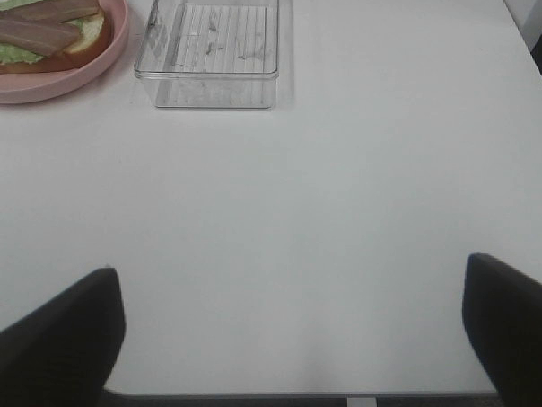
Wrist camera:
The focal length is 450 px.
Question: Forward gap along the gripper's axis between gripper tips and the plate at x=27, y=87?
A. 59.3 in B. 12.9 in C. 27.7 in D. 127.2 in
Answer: B

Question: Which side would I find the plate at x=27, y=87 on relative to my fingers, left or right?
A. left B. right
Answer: A

